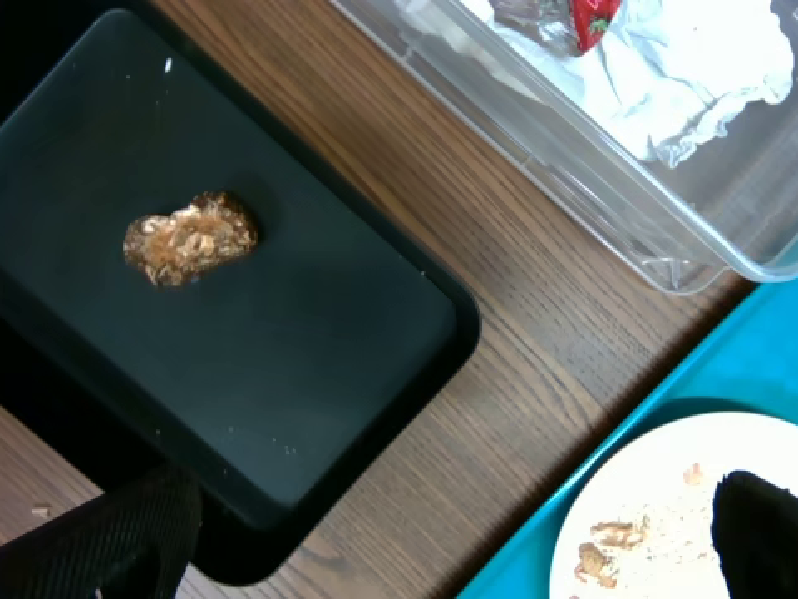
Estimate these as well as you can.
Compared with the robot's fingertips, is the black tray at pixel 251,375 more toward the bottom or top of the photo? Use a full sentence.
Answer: The black tray at pixel 251,375 is nearer the top of the photo than the robot's fingertips.
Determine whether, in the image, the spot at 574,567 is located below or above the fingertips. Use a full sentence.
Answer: The spot at 574,567 appears below the fingertips in the image.
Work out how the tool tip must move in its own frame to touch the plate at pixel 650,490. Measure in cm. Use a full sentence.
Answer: The gripper should go 10.7 cm to the right, 15.1 cm down and 15.0 cm forward.
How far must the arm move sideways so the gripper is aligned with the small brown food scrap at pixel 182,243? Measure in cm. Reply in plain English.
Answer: Roughly 13.6 cm to the left for the small brown food scrap at pixel 182,243.
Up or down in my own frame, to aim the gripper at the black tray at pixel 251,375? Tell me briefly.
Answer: You'd move down.
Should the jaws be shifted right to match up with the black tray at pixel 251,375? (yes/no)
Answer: No.
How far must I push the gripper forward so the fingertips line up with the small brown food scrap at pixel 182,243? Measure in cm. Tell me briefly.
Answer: 18.0 cm from the fingertips.
